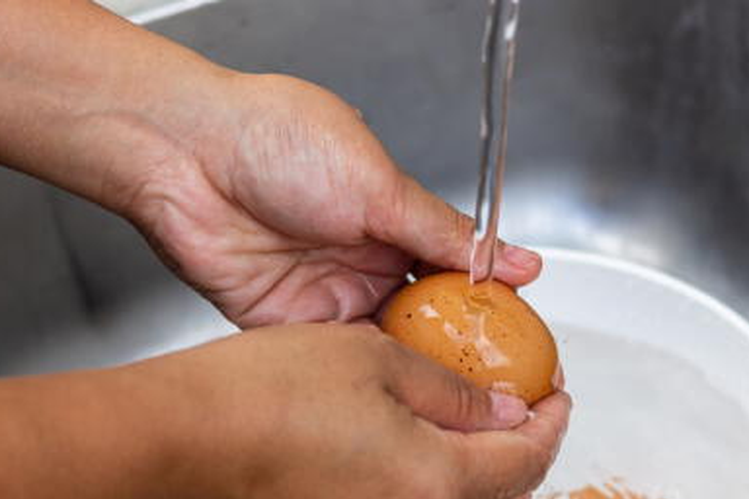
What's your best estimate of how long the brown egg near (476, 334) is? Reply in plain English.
I'd put the brown egg near (476, 334) at 5.3 centimetres.
